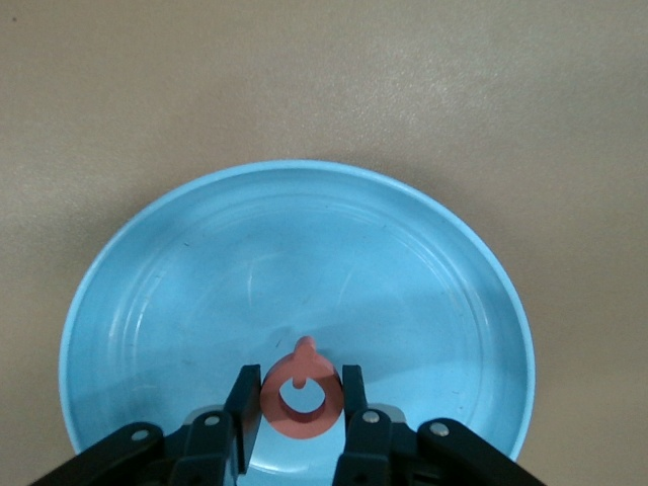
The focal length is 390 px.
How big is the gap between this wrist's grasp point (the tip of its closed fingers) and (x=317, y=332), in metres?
0.025

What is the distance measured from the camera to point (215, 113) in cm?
16.4

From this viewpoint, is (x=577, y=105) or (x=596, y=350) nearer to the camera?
(x=577, y=105)

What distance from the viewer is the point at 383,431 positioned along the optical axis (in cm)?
11.0

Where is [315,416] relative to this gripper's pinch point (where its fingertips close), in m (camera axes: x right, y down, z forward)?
(0.007, 0.006, -0.014)

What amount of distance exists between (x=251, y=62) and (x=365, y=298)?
110 millimetres

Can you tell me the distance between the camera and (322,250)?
0.170 m

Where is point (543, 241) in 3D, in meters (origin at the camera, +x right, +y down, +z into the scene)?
(0.097, -0.001, 0.175)

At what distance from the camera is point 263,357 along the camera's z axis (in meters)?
0.180

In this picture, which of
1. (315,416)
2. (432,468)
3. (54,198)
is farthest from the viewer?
(54,198)

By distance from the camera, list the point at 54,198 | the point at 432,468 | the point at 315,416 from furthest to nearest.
the point at 54,198 > the point at 315,416 > the point at 432,468

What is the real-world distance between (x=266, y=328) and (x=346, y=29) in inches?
5.17

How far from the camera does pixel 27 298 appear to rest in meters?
0.179

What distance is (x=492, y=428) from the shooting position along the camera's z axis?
172 mm

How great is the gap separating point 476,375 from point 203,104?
0.547 ft

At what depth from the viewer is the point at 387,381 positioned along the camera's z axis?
18.2 cm

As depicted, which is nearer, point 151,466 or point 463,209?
point 151,466

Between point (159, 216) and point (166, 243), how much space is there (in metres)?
0.016

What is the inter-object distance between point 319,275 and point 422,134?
7.5 centimetres

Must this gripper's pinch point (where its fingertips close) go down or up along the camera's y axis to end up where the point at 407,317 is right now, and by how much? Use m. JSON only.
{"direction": "up", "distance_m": 0.027}

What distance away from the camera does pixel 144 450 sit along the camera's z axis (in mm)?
103

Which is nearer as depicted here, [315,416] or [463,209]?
[315,416]

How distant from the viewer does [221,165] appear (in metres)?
0.168

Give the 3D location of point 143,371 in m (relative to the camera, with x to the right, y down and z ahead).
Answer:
(-0.084, 0.058, 0.179)

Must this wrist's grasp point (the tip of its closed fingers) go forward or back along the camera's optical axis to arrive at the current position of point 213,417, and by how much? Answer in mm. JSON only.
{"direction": "back", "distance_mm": 46}

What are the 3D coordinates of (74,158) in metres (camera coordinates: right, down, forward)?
(-0.108, -0.037, 0.167)

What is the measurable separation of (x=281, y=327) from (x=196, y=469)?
9.1cm
